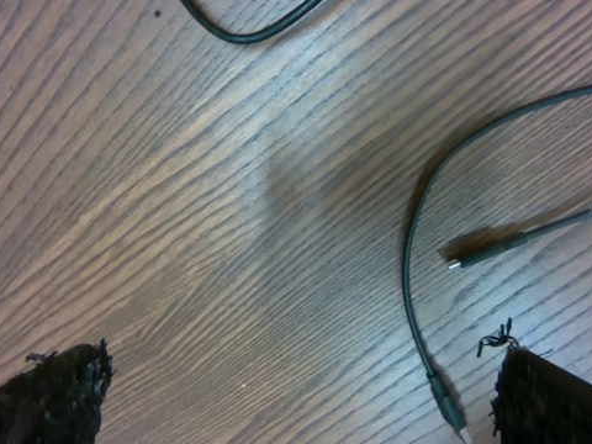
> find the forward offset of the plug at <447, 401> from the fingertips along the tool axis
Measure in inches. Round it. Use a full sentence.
The plug at <447, 401> lies ahead of the gripper tips, along the gripper axis, by 4 inches.
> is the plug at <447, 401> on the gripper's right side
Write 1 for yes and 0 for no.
1
